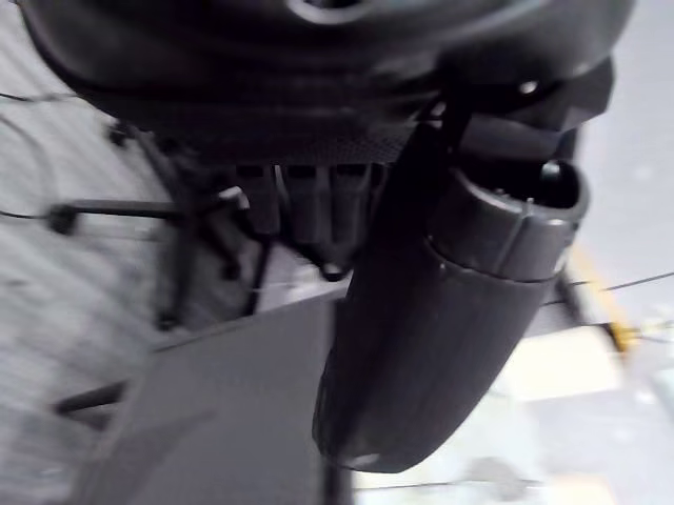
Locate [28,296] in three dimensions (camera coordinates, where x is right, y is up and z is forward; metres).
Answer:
(-0.632, -0.061, 0.614)

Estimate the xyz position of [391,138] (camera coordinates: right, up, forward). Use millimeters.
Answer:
(8, 25, 62)

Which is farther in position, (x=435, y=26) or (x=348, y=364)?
(x=348, y=364)

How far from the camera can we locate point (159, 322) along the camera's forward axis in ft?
2.82

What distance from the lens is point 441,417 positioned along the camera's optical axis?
75mm

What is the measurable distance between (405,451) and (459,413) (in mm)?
18

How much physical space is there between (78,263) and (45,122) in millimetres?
338

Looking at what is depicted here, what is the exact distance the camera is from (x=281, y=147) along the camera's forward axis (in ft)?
0.22

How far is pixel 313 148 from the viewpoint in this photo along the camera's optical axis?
0.07m

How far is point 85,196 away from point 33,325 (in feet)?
1.07

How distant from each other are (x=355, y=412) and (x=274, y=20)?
0.08 meters

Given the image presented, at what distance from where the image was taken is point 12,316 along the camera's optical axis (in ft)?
1.91

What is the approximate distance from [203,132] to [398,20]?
0.134ft

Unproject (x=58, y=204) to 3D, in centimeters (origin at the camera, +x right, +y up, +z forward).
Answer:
(-65.7, 13.6, 70.6)

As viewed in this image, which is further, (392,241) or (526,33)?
(392,241)

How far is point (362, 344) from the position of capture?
0.07 m

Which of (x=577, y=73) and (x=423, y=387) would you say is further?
(x=423, y=387)

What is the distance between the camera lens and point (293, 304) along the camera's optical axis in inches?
19.06

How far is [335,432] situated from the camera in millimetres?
89

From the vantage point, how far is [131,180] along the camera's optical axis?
0.90m
